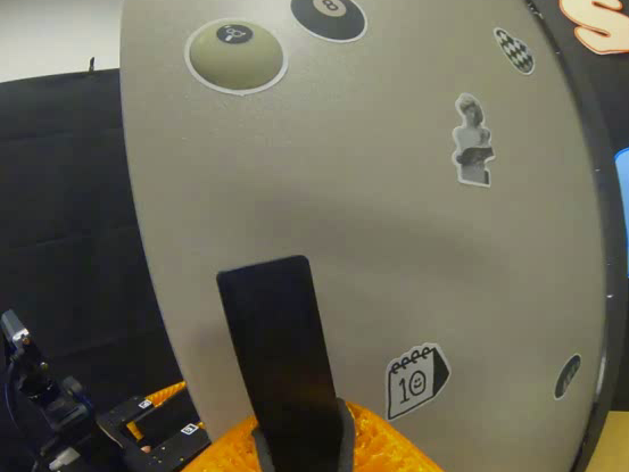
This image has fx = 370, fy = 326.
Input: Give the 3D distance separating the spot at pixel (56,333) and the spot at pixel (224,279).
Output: 81.0 cm.
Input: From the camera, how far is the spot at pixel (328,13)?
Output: 13.7 cm.
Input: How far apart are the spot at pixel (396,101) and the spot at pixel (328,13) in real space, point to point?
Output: 5.8 cm.
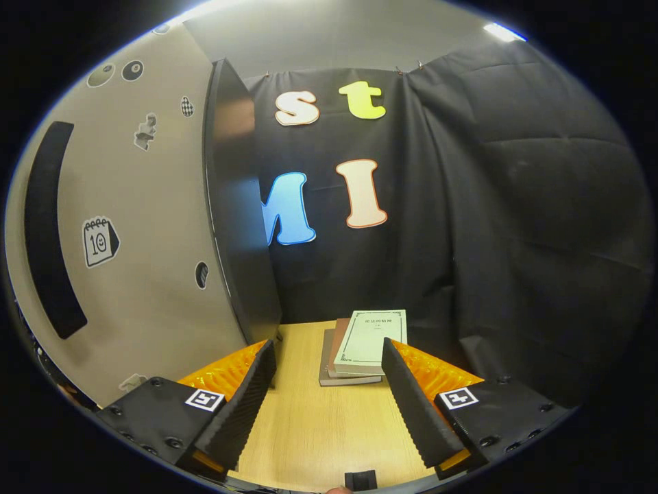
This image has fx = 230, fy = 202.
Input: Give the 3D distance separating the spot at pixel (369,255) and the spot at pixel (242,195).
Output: 53.0 cm.
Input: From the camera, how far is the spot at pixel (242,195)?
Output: 46.6 cm.
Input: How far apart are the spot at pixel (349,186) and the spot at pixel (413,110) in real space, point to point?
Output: 51.4 cm.
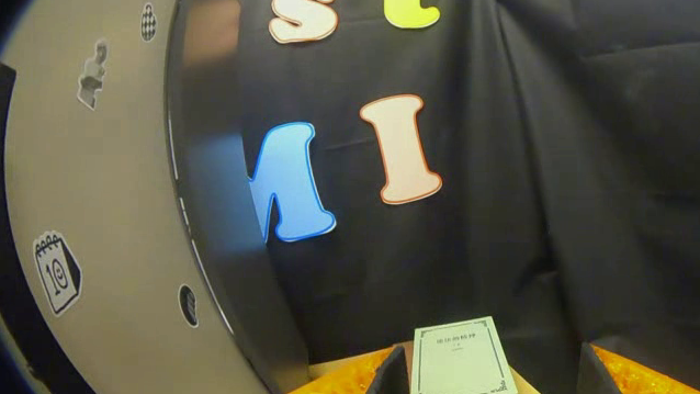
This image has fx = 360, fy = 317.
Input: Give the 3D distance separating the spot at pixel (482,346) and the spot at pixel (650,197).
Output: 50.6 cm.
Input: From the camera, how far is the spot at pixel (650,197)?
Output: 52.7 cm.
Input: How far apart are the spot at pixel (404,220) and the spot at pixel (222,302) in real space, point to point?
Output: 55.8 cm.
